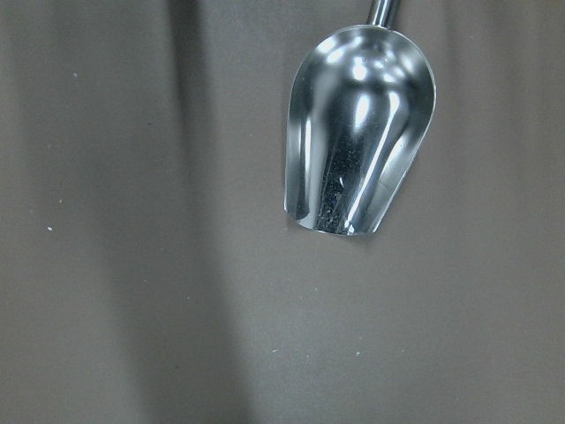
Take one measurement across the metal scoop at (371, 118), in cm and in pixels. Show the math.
True size ≈ 9.7 cm
Edges: (291, 98), (424, 132)
Apparent size = √((424 - 291)² + (132 - 98)²) = 137 px
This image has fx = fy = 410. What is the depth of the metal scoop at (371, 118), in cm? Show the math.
Distance = focal length × true size / apparent size = 410 × 9.7 / 137 = 29.0 cm
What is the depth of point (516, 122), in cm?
31.3
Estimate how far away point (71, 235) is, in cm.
31.6
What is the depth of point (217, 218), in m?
0.317
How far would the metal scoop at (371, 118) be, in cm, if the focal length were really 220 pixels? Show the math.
Distance = focal length × true size / apparent size = 220 × 9.7 / 137 = 15.6 cm
